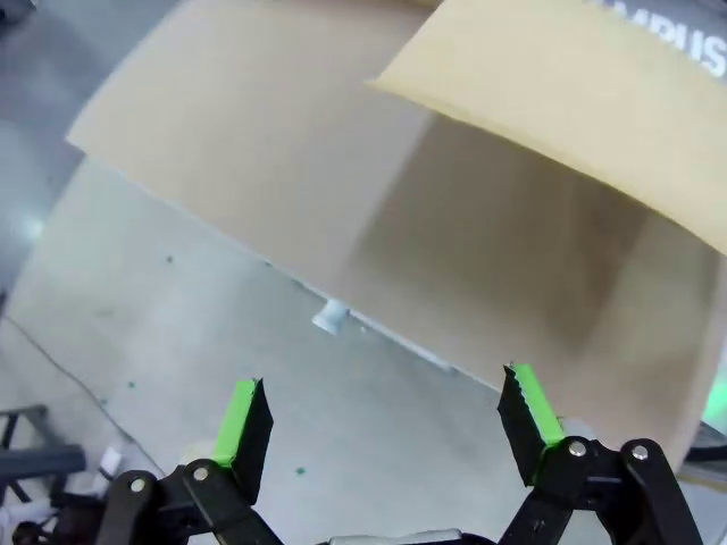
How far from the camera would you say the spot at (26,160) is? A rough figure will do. 1.40 m
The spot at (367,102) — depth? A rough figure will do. 0.29 m
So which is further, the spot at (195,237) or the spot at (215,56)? the spot at (195,237)
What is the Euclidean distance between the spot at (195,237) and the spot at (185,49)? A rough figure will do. 0.98 m
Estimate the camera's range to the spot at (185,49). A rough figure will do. 0.32 m
